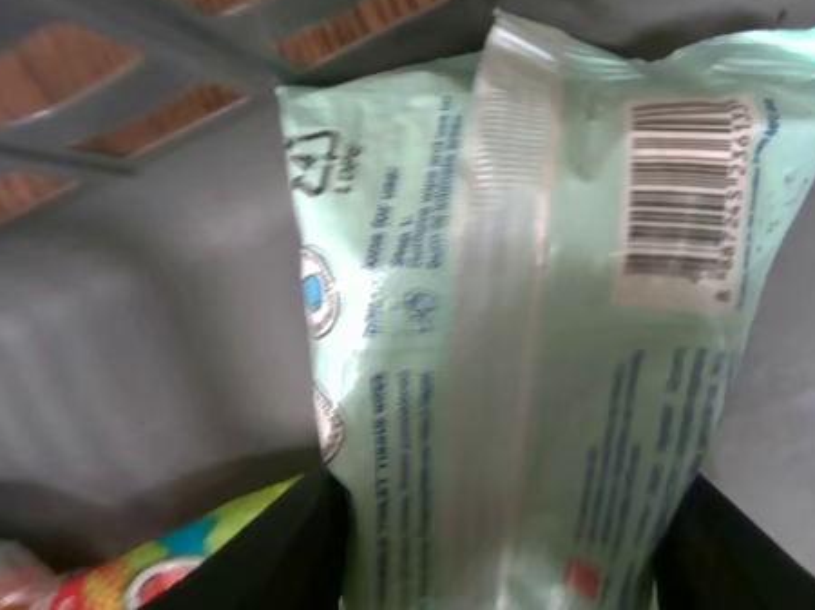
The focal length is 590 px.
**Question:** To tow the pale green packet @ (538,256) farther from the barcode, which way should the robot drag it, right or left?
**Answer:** Left.

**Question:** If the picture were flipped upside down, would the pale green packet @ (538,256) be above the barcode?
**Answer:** Yes.

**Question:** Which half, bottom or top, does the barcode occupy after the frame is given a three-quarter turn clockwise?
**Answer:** Top.

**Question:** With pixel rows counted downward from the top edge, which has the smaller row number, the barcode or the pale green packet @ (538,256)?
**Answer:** The barcode.

